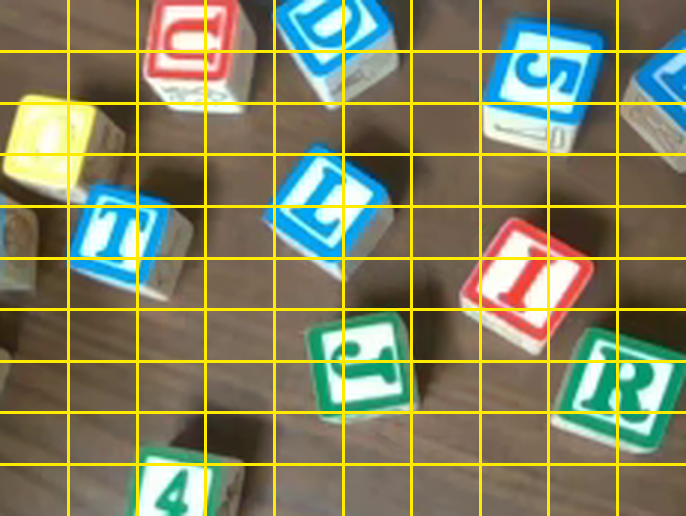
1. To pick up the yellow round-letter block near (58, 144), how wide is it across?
41 millimeters.
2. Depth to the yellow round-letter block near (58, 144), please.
339 millimeters.
